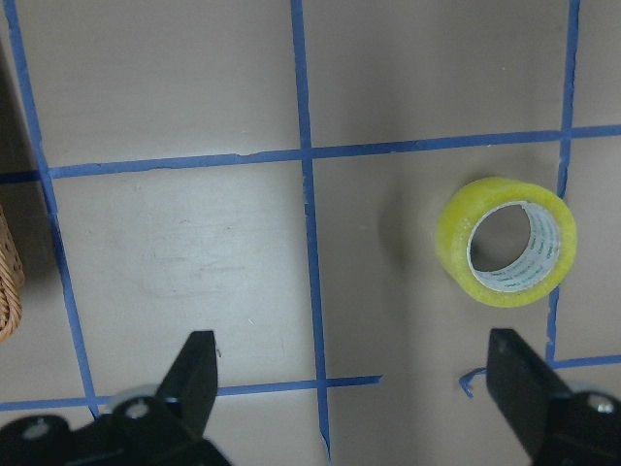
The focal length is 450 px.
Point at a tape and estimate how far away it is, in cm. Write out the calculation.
Pixel: (529, 279)
Edge pixels: (458, 191), (555, 287)
Apparent size = √((555 - 458)² + (287 - 191)²) = 136 px
Physical size ≈ 11.8 cm
Depth = focal length × physical size / apparent size = 450 × 11.8 / 136 = 39.0 cm
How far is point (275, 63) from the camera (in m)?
0.386
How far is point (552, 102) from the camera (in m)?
0.403
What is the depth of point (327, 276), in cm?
43.7
